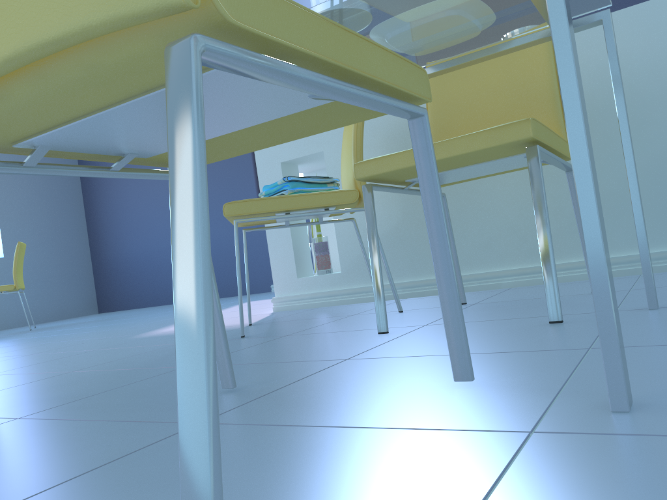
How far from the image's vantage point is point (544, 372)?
2.27 ft

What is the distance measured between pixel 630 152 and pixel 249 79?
2.72ft

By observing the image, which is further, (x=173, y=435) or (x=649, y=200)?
(x=649, y=200)

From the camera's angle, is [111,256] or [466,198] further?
[111,256]

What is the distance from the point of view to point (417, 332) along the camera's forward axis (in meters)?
1.20

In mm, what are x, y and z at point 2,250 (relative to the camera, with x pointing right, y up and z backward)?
(-3287, -3, -5743)

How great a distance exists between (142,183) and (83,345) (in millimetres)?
4159

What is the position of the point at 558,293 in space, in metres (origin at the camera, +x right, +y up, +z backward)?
(0.41, -0.08, -1.04)

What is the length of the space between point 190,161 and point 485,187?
1770mm

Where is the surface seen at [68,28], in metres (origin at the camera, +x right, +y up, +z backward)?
(-0.17, 0.14, -0.37)

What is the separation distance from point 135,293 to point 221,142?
5865 millimetres

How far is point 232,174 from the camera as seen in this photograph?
213 inches

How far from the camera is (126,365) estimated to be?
1.36m

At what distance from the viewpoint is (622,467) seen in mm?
392

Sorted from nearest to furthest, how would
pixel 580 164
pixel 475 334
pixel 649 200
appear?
1. pixel 580 164
2. pixel 475 334
3. pixel 649 200

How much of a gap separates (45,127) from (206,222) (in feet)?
1.03

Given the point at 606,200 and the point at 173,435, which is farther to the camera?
the point at 606,200

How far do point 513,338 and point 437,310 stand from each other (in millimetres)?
609

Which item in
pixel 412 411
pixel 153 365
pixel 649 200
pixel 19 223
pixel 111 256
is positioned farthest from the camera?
pixel 111 256

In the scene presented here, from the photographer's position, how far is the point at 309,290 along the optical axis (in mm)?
2387

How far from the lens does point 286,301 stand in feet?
7.98

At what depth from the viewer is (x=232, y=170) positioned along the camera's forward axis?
5422 mm

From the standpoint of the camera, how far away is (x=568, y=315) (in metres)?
1.13
